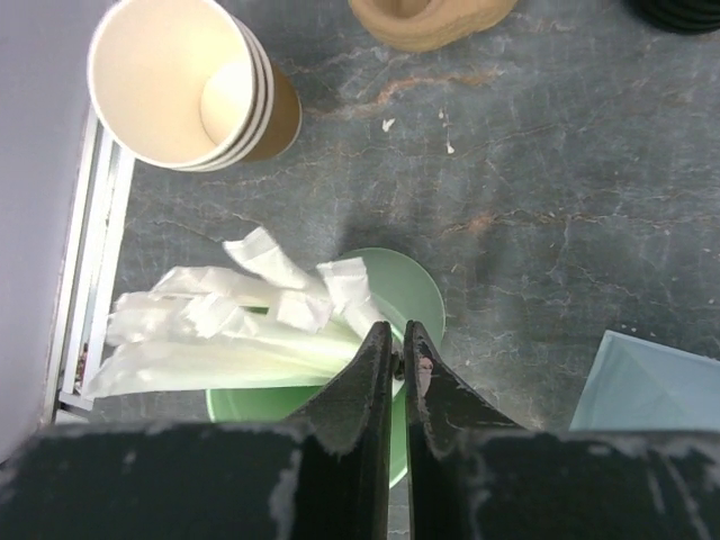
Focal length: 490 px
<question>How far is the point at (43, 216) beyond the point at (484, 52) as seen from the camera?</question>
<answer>0.102 m</answer>
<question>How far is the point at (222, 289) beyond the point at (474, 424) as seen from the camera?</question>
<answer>0.094 m</answer>
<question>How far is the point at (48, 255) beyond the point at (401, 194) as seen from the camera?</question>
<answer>0.094 m</answer>
